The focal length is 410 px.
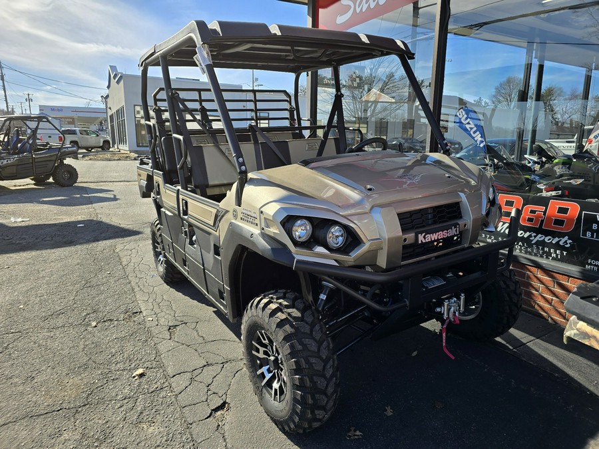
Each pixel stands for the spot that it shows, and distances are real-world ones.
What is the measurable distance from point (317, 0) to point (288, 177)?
20.8ft

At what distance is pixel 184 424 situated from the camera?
254 centimetres

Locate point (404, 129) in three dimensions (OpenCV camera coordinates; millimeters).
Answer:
(1443, -1302, 5648)

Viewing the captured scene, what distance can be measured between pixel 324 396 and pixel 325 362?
0.59 feet

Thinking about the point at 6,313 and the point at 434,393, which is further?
the point at 6,313

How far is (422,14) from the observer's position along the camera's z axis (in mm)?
5105

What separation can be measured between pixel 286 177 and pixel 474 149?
3108 millimetres

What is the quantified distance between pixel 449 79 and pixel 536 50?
0.95 metres

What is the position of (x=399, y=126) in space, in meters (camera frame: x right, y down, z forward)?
(1.39, -1.37, 5.77)

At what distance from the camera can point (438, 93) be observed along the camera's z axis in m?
4.83

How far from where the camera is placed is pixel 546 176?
13.2ft

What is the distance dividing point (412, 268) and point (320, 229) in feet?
1.71

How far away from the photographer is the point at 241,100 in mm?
4520

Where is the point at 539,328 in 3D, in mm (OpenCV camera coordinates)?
(2123, 924, 3652)

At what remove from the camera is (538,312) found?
151 inches

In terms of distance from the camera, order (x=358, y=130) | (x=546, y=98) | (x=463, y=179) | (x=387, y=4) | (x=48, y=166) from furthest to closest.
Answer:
(x=48, y=166) → (x=387, y=4) → (x=358, y=130) → (x=546, y=98) → (x=463, y=179)

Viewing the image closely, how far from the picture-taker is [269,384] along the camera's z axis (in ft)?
8.61

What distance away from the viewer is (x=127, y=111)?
3147cm

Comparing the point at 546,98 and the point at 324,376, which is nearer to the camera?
the point at 324,376

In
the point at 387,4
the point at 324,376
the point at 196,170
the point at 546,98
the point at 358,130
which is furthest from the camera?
the point at 387,4

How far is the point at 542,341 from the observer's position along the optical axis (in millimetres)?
3443

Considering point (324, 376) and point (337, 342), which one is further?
point (337, 342)

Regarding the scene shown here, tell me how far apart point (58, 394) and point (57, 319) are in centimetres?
131
